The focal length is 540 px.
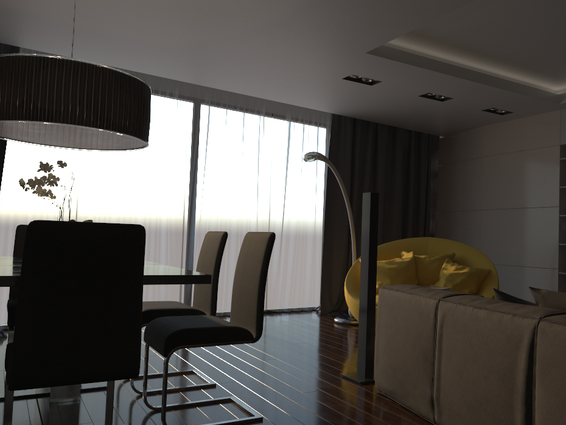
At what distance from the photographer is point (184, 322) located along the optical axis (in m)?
2.78

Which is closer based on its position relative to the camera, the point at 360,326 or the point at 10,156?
the point at 360,326

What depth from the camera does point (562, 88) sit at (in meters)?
5.62

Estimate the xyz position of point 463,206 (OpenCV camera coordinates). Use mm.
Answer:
(2466, -79, 7124)

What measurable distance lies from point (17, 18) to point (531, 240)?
5.49 meters

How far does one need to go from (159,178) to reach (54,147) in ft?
8.84

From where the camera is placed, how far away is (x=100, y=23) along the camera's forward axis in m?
4.19

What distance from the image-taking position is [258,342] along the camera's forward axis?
4819 millimetres

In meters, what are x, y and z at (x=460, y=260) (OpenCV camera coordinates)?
(1.86, 0.50, 5.46)

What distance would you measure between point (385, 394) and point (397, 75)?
3.02 meters

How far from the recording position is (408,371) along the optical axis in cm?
283

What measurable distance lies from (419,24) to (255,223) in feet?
11.2

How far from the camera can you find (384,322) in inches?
124

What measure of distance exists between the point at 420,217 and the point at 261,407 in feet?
16.8

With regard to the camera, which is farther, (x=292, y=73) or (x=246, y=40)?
(x=292, y=73)

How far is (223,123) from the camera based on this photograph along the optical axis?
6337 millimetres

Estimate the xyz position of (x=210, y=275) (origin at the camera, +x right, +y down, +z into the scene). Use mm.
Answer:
(-319, 279, 2414)

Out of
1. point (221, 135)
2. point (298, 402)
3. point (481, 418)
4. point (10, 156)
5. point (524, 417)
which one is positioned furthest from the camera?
point (221, 135)

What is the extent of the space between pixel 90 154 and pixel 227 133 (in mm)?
1544

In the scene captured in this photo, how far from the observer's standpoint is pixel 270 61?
15.8 ft

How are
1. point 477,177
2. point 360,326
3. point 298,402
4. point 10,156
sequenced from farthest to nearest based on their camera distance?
point 477,177, point 10,156, point 360,326, point 298,402

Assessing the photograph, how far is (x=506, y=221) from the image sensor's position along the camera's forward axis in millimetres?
6373

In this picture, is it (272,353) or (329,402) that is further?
(272,353)
